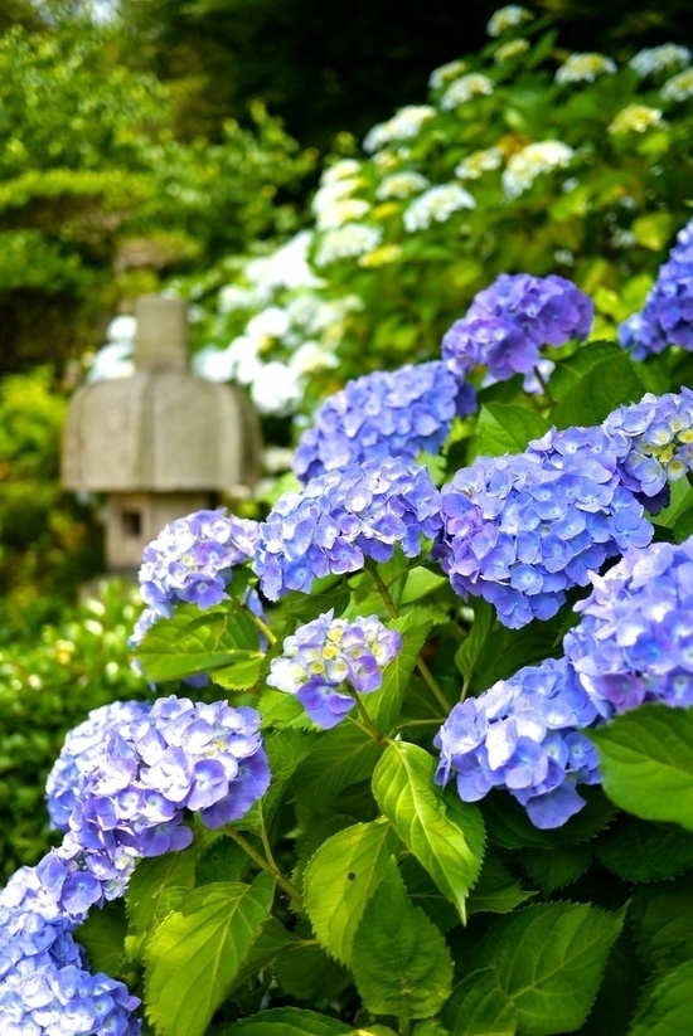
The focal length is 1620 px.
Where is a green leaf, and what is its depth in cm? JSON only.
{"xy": [430, 820], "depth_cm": 104.0}
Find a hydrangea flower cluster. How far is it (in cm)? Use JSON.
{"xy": [153, 793], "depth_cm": 105.1}
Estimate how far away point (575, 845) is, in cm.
106.1
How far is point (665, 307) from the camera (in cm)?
134.1
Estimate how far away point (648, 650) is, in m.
0.997
